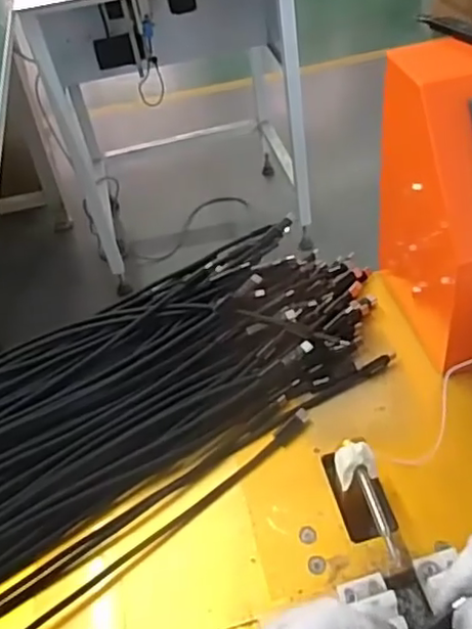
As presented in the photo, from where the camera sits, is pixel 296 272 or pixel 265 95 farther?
pixel 265 95

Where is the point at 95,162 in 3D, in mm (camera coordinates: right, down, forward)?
(-390, -429, 1762)

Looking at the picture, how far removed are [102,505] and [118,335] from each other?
12.3 centimetres

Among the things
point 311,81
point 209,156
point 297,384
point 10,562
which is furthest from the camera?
point 209,156

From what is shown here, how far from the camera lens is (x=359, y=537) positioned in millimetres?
392

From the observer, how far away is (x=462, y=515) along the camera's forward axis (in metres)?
0.394

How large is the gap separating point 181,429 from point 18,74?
4.509ft

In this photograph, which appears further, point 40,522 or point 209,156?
point 209,156

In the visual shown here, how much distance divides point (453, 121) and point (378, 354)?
0.598 feet

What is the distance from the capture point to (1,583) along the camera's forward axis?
0.397 metres

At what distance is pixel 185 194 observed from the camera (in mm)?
1936

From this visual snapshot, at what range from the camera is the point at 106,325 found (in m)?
0.503

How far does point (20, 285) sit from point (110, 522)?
163.2 cm

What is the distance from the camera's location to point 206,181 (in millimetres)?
1919

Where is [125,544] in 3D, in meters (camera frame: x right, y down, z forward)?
(-0.065, 0.136, 0.407)

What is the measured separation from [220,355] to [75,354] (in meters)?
0.110

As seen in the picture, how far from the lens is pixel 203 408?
449 mm

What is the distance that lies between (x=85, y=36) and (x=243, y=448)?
124.4 centimetres

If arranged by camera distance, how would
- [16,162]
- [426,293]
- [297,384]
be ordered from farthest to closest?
[16,162]
[426,293]
[297,384]

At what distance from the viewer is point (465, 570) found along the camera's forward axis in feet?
0.944

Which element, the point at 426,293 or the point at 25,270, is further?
the point at 25,270

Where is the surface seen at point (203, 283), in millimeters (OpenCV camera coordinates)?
(-25, -25, 501)

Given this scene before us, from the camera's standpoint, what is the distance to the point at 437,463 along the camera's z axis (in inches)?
16.45
